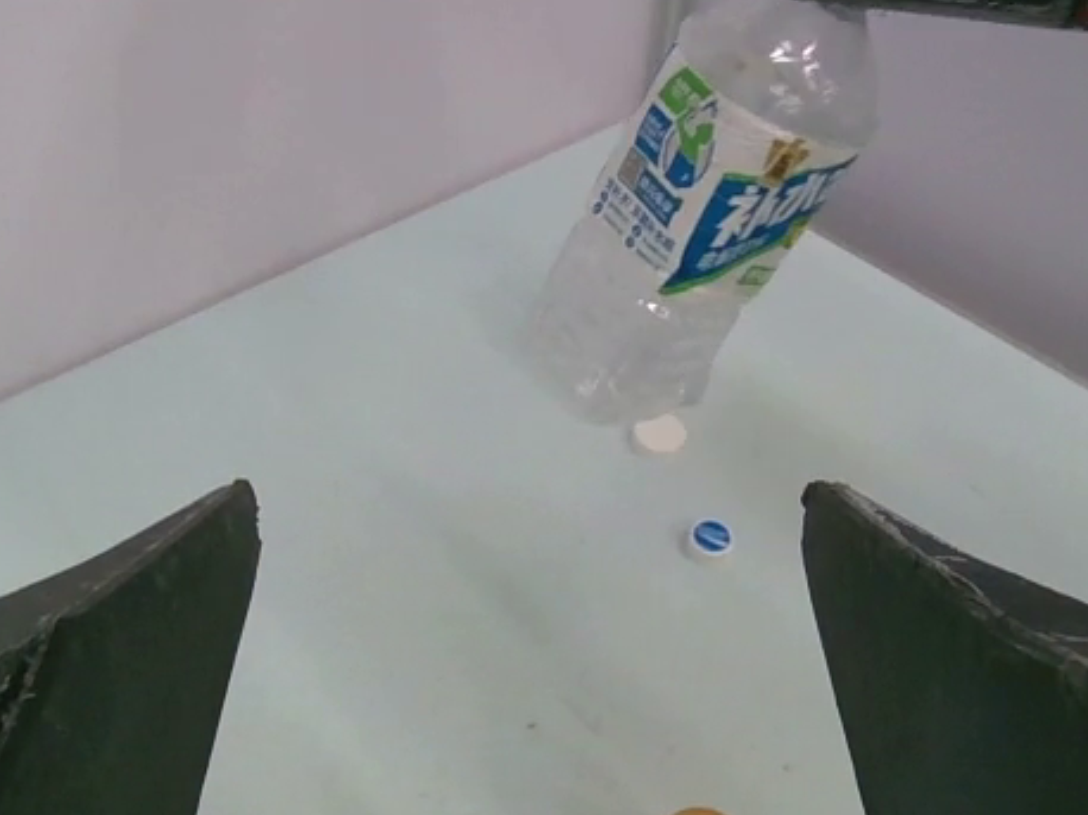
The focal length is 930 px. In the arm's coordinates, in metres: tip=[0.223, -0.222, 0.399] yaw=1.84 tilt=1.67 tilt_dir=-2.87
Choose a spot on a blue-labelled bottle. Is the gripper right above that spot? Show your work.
Blue-labelled bottle: at (711, 217)
Where the gripper would land: below the image
Gap right in the image ≈ 0.061 m
Gap up in the image ≈ 0.168 m
Image right, in the arm's axes = (cos(yaw), sin(yaw)) = (cos(1.84), sin(1.84)) = (-0.266, 0.964)
Image up, in the arm's axes = (-sin(yaw), cos(yaw)) = (-0.964, -0.266)
Move = gap right × image right + gap up × image up = 0.061 × (-0.266, 0.964) + 0.168 × (-0.964, -0.266) = (-0.178, 0.014) m
Target = tip + move = (0.223, -0.222) + (-0.178, 0.014) = (0.045, -0.208) m
Distance to move = √((-0.178)² + 0.014²) = 0.179 m
Lined up (within 0.02 m)? 0.179 ≥ 0.02, so no
